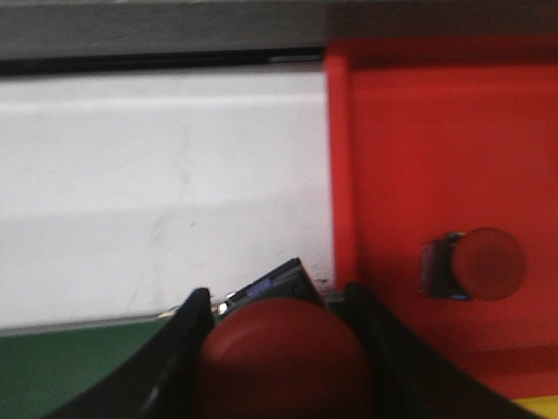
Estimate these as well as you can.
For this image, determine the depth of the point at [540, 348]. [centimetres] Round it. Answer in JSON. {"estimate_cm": 29}
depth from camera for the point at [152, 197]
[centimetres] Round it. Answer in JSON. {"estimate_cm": 32}
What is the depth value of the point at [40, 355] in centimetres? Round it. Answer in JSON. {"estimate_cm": 23}
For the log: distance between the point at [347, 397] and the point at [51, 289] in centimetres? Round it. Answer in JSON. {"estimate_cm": 27}
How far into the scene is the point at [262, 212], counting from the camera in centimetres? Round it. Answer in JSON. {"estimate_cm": 32}
